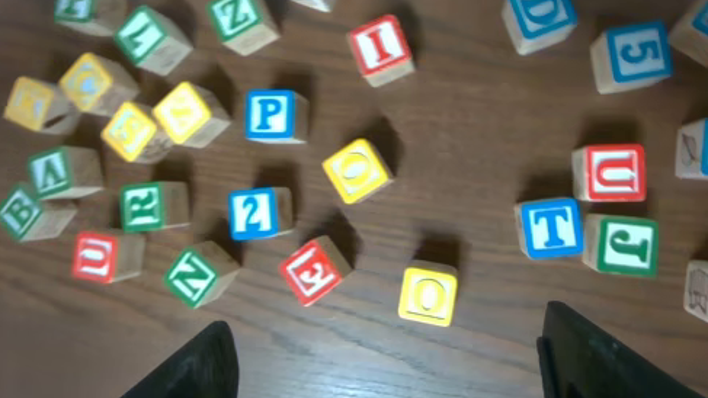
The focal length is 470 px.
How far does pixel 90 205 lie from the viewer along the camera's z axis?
0.352 m

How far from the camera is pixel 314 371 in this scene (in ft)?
1.043

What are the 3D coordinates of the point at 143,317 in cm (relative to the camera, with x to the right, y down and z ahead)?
(-14.9, 8.4, 34.4)

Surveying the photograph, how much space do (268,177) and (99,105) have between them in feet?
0.407

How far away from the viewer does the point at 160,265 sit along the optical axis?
0.341 m

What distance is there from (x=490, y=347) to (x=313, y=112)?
18.9cm

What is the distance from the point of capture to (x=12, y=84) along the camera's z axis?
366 millimetres

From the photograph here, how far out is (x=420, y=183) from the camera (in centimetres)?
30.1

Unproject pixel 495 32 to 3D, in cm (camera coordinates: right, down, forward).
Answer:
(8.9, -10.5, 29.0)

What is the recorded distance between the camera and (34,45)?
362 mm

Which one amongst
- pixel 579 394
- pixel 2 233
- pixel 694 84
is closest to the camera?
pixel 579 394

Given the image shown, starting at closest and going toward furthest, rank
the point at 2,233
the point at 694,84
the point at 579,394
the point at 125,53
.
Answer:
1. the point at 579,394
2. the point at 694,84
3. the point at 125,53
4. the point at 2,233

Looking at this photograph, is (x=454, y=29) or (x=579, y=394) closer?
(x=579, y=394)

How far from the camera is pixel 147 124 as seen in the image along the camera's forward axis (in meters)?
0.307

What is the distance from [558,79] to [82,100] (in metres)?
0.309

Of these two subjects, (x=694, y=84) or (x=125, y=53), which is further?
(x=125, y=53)

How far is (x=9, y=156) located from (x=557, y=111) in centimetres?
39.7

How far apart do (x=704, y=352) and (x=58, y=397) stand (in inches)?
17.11

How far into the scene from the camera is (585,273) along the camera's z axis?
281 millimetres

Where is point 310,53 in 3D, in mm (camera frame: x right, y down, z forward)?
(-29, -99, 315)

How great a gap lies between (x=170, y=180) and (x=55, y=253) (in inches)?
4.25

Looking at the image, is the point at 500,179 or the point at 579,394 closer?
the point at 579,394

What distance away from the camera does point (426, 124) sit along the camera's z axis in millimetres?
300
